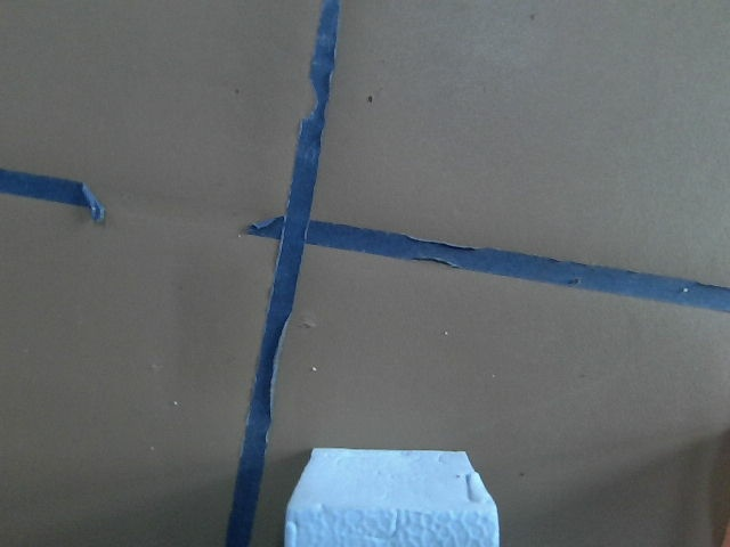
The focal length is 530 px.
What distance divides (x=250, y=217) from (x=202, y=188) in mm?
23

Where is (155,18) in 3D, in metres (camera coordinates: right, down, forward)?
(-0.087, -0.105, 0.218)

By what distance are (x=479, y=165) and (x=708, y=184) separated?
9.0 centimetres

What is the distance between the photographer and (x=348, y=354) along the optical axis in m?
0.209

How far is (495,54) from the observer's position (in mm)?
212

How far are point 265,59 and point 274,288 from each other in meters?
0.094

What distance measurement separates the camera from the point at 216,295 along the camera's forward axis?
212 millimetres

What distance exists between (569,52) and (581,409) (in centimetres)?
14.2

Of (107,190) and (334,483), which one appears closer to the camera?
(334,483)

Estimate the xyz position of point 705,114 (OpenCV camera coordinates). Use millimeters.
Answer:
(134, -62, 208)

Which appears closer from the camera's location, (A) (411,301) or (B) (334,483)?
(B) (334,483)

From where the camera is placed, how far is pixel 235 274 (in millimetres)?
212

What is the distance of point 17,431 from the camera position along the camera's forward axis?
213 mm

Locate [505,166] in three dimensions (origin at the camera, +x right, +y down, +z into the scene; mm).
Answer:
(56, -42, 210)

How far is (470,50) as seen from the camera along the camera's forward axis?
0.213m

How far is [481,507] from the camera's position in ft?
0.484

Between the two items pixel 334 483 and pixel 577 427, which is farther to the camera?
pixel 577 427

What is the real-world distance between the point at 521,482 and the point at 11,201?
0.772ft

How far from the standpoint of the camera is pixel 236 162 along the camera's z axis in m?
0.214

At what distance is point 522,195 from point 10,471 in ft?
0.770

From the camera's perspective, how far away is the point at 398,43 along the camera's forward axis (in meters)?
0.214
